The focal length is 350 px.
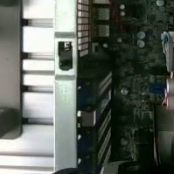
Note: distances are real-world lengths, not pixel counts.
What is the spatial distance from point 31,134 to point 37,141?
0.011 m

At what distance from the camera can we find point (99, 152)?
319 millimetres

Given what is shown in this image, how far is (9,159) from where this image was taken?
1.496ft

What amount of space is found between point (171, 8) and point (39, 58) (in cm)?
16.8

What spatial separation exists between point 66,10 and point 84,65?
94 millimetres

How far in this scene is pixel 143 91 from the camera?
0.388 m

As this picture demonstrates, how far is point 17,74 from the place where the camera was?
43.1 centimetres

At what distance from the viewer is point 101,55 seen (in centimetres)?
37.4

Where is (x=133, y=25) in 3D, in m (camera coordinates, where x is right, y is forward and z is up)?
(0.051, 0.376, 0.067)

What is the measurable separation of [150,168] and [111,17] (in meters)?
0.276

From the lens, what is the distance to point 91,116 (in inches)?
11.57

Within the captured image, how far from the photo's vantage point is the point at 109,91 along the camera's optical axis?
37.4 centimetres

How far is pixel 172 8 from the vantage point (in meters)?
0.362

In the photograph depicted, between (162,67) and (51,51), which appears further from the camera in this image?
(51,51)

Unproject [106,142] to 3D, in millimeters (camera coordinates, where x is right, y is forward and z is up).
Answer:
(21, 360, -56)

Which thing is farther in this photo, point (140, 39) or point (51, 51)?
point (51, 51)
